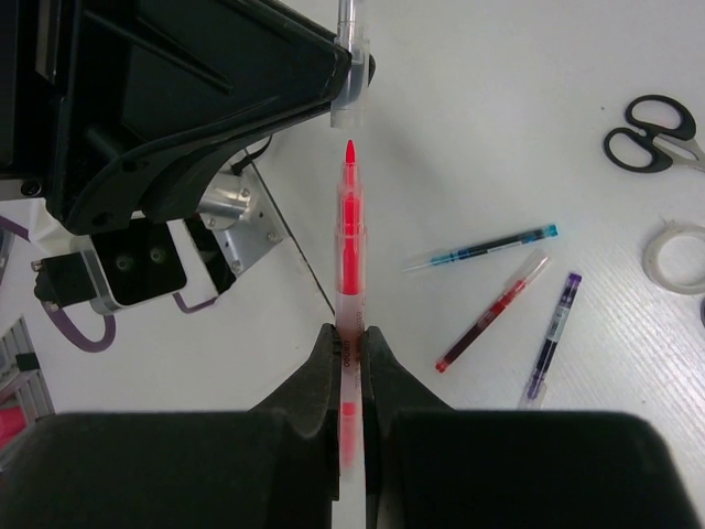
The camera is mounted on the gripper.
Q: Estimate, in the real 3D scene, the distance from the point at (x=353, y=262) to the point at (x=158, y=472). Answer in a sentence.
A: The estimated distance from the point at (x=158, y=472) to the point at (x=353, y=262) is 0.099 m.
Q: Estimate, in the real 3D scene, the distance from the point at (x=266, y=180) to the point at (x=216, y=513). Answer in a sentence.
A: The estimated distance from the point at (x=216, y=513) to the point at (x=266, y=180) is 0.493 m.
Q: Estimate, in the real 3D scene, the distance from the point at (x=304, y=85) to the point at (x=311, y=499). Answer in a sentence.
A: The estimated distance from the point at (x=311, y=499) to the point at (x=304, y=85) is 0.096 m.
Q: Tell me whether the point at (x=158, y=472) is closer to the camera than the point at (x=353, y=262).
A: Yep.
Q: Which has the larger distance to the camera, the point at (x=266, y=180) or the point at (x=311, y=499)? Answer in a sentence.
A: Seen from the camera, of the point at (x=266, y=180) and the point at (x=311, y=499) the further one is the point at (x=266, y=180).
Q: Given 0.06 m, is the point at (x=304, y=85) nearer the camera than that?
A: Nope.
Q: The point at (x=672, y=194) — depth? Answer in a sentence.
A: The camera is separated from the point at (x=672, y=194) by 0.327 m.
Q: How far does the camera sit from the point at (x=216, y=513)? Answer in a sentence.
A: The point at (x=216, y=513) lies at roughly 0.029 m from the camera.
